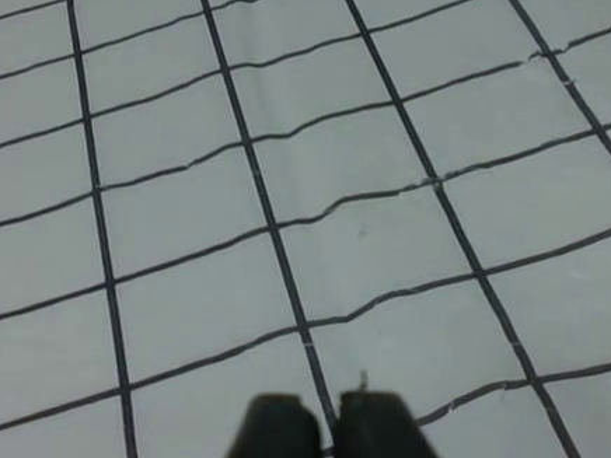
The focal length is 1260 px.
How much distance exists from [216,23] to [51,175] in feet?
0.273

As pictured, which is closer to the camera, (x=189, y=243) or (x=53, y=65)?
(x=189, y=243)

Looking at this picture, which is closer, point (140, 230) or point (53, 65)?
point (140, 230)

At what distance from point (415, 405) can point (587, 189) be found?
3.22 inches

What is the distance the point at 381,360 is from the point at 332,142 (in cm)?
8.5

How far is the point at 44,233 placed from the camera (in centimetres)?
35.4

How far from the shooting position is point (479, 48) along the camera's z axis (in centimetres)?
38.4

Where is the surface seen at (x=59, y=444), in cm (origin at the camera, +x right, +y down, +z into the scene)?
(-5.8, 5.1, 30.0)

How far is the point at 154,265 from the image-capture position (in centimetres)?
33.8

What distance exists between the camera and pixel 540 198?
332 millimetres

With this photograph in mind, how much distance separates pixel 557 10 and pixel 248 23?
10.0cm

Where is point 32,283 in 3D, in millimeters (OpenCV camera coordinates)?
(-73, 15, 340)

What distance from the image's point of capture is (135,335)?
1.050ft

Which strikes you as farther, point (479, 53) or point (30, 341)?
point (479, 53)

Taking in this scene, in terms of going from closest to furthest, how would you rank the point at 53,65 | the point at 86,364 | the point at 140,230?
1. the point at 86,364
2. the point at 140,230
3. the point at 53,65

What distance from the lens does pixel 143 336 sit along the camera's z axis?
31.9 centimetres

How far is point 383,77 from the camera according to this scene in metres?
0.382

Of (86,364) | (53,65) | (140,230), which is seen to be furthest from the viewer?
(53,65)

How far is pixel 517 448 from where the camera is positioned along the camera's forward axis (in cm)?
27.8

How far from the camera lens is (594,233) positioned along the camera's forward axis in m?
0.320

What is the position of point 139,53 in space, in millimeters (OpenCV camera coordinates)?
(-55, -58, 413)

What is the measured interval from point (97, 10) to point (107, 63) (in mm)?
35

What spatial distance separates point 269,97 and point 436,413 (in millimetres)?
132
